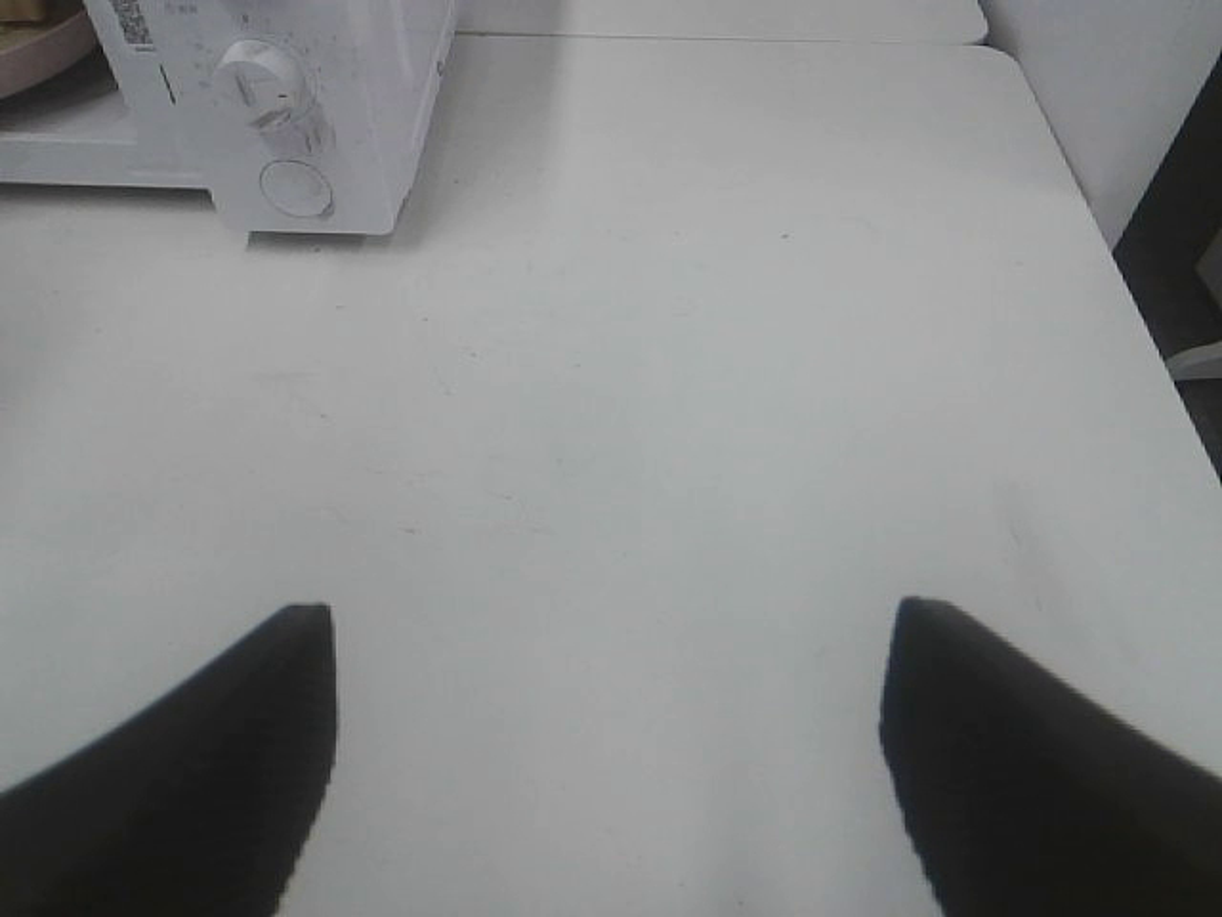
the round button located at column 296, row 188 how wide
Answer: About 1.5 in across.
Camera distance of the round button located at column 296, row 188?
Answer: It's about 19.6 in away.
